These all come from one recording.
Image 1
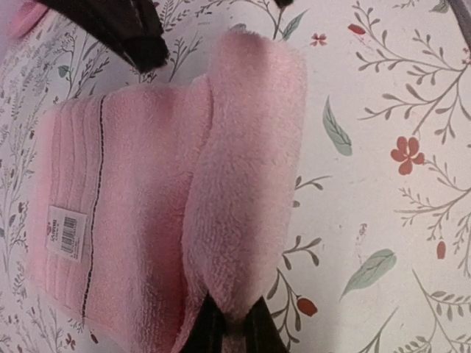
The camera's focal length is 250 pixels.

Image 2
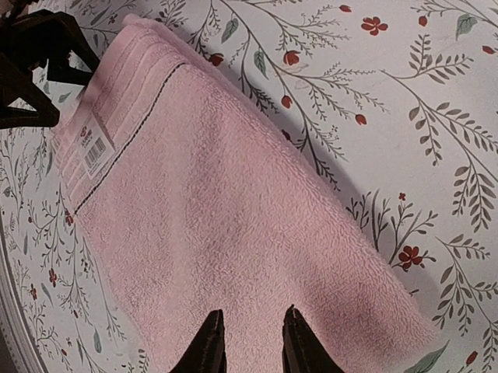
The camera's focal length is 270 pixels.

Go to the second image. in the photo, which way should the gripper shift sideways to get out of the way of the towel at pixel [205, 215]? right
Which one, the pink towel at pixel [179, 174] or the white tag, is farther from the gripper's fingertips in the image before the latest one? the white tag
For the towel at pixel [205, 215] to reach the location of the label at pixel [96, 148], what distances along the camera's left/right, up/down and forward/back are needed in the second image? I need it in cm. 9.0 centimeters to the left; 4.3 centimeters up; 3.5 centimeters forward
